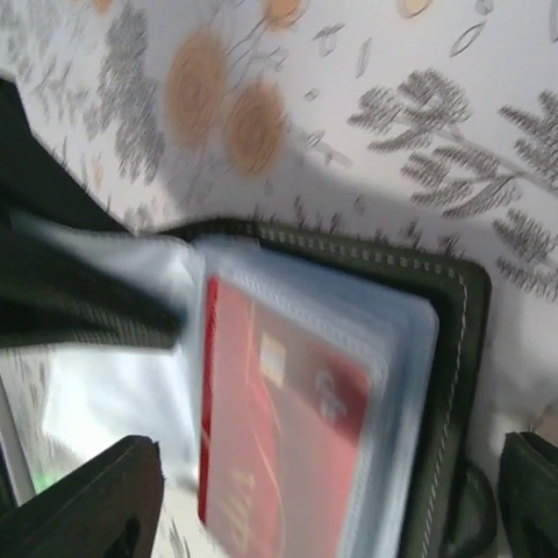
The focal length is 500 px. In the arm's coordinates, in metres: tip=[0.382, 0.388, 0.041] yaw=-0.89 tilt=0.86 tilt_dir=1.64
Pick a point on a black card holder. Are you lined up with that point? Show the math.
Black card holder: pixel (444, 531)
Going straight down, the gripper lands at: (353, 454)
Offset right in the image ≈ 0.008 m
Offset up in the image ≈ -0.020 m
Image right, in the arm's axes = (cos(yaw), sin(yaw)) = (cos(-0.89), sin(-0.89)) = (0.629, -0.777)
Image up, in the arm's axes = (-sin(yaw), cos(yaw)) = (0.777, 0.629)
Move = offset right · image right + offset up · image up = 0.008 · (0.629, -0.777) + (-0.020) · (0.777, 0.629) = (-0.011, -0.019) m
Goal = tip + move = (0.382, 0.388) + (-0.011, -0.019) = (0.371, 0.369) m
Length of the move = √((-0.011)² + (-0.019)²) = 0.022 m
Lined up (within 0.02 m)? 0.022 ≥ 0.02, so no
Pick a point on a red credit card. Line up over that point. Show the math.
Red credit card: pixel (287, 386)
Going straight down, the gripper lands at: (353, 454)
Offset right in the image ≈ -0.018 m
Offset up in the image ≈ 0.012 m
Image right, in the arm's axes = (cos(yaw), sin(yaw)) = (cos(-0.89), sin(-0.89)) = (0.629, -0.777)
Image up, in the arm's axes = (-sin(yaw), cos(yaw)) = (0.777, 0.629)
Move = offset right · image right + offset up · image up = -0.018 · (0.629, -0.777) + 0.012 · (0.777, 0.629) = (-0.002, 0.022) m
Goal = tip + move = (0.382, 0.388) + (-0.002, 0.022) = (0.380, 0.410) m
Length of the move = √((-0.002)² + 0.022²) = 0.022 m
Lined up before the move (within 0.02 m)? 0.022 ≥ 0.02, so no
